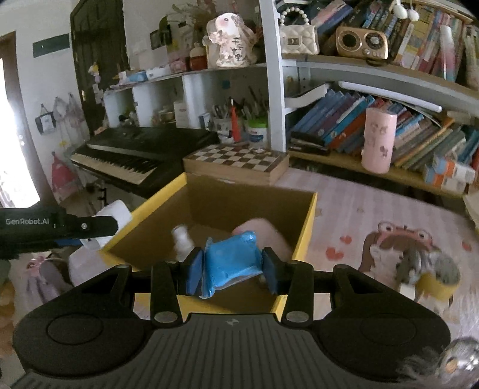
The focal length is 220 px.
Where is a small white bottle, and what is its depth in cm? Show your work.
Location: (182, 238)
Opposite edges: (174, 244), (193, 241)
Size in pixels = √((193 - 174)² + (244 - 241)²) = 19 px
Real size ≈ 2.4 cm
Distance = focal length × real size / size in pixels = 220 × 2.4 / 19 = 27.8 cm
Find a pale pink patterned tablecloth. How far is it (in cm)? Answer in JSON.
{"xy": [374, 215], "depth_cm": 42.1}
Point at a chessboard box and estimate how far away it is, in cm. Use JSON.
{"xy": [236, 161], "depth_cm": 59.9}
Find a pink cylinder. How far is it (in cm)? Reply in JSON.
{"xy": [378, 141], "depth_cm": 45.7}
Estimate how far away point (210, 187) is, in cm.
39.0
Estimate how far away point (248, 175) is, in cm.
56.2
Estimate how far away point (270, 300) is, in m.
0.293
